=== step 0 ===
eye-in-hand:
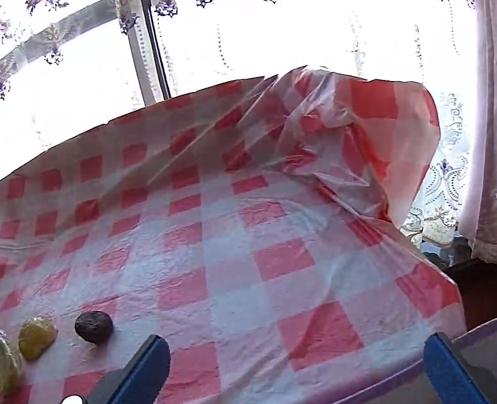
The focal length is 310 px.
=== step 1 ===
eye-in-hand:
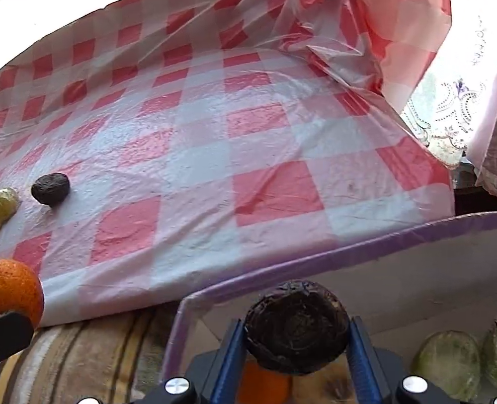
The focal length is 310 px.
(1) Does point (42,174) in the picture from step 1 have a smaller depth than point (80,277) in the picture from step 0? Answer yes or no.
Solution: yes
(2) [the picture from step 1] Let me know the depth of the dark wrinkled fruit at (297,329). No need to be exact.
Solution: about 10 centimetres
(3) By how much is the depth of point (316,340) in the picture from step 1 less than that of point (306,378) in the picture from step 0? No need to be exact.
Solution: 9 centimetres
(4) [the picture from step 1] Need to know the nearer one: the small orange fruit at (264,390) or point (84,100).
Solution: the small orange fruit at (264,390)
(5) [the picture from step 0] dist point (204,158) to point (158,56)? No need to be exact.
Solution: about 30 centimetres
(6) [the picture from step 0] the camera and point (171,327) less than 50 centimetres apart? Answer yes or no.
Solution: yes
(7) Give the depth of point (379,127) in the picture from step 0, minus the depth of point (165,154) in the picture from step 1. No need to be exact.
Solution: 6 centimetres
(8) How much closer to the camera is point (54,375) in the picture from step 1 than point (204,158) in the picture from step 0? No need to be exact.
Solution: 49 centimetres
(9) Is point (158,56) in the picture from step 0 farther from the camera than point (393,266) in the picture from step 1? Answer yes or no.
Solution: yes
